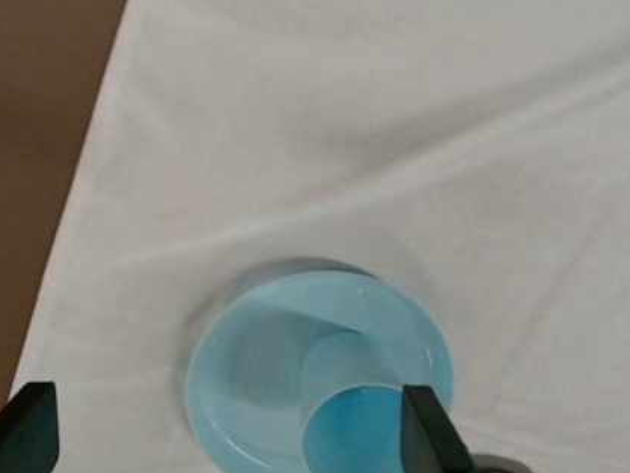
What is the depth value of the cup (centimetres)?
~39.7 cm.

